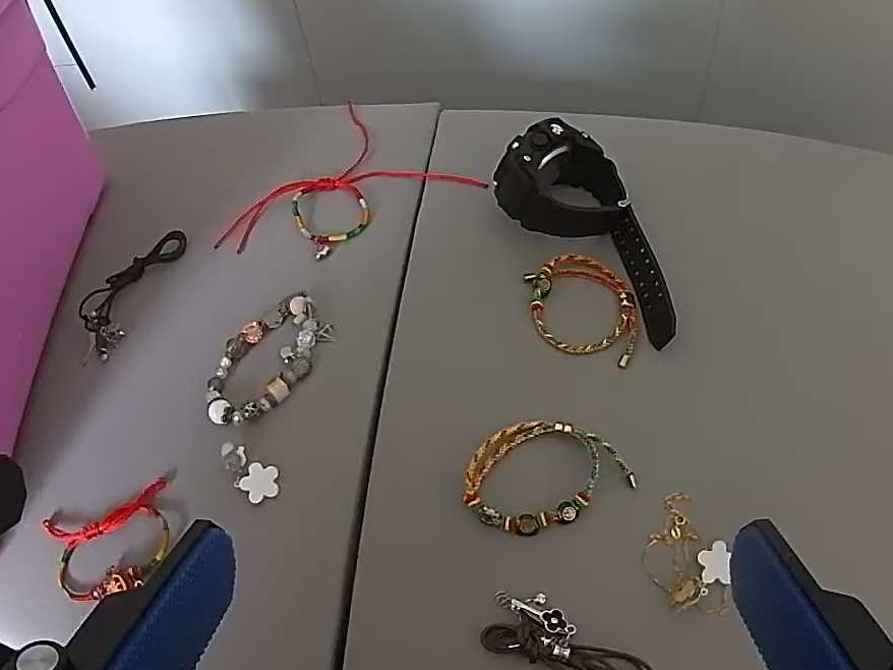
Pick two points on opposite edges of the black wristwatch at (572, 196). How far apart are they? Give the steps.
Real span ≈ 10.3 cm
Edge pixels: (512, 141), (664, 280)
Span in the image = sqrt((664 - 512)^2 + (280 - 141)^2) = 206 px
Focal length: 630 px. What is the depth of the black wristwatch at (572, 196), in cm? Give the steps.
Depth = focal length * real span / span in the image = 630 * 10.3 / 206 = 31.5 cm
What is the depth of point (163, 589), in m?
0.08
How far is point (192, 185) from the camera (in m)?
0.37
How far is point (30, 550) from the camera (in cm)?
26.1
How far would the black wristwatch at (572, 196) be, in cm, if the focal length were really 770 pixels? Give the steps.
Depth = focal length * real span / span in the image = 770 * 10.3 / 206 = 38.5 cm
